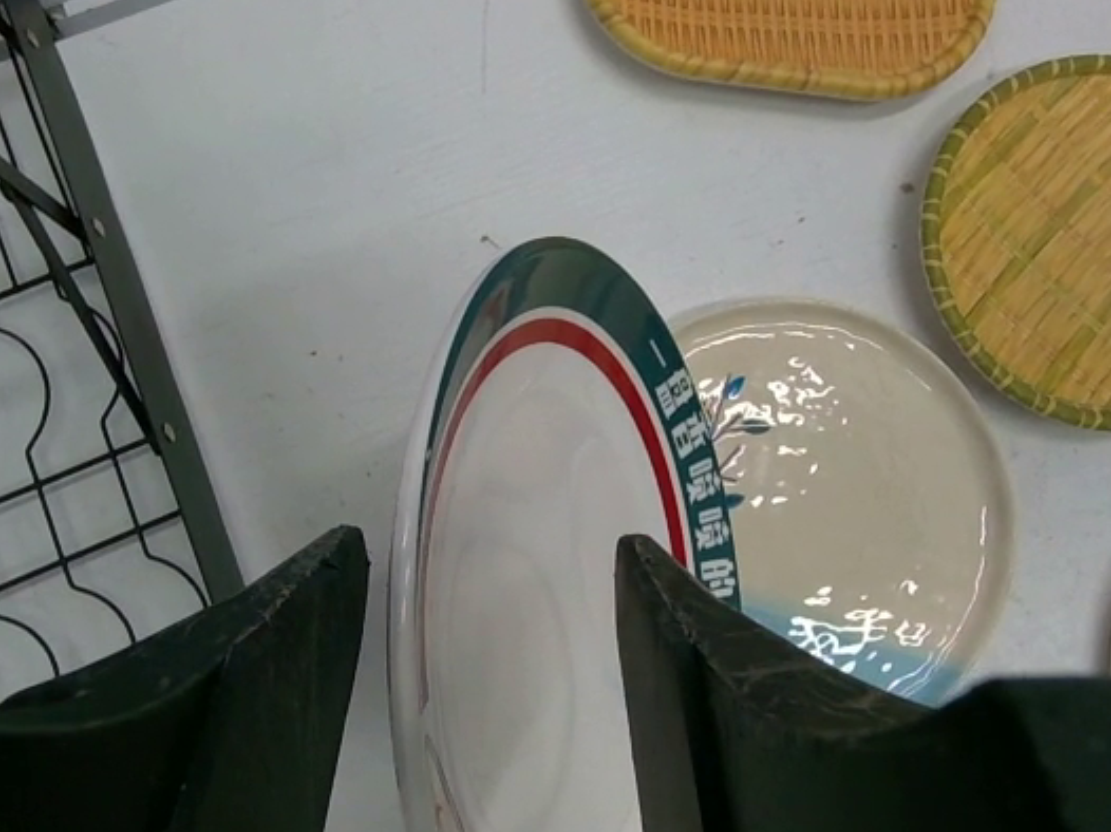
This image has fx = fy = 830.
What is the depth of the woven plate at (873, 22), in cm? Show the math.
Actual size ≈ 18.2 cm
Edge pixels: (600, 21), (989, 21)
Size in the image = 989 - 600 = 389 px
Distance = focal length · actual size / size in the image = 830 · 18.2 / 389 = 38.8 cm
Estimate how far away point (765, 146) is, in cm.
40.2
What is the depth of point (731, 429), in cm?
38.3
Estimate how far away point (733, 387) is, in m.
0.384
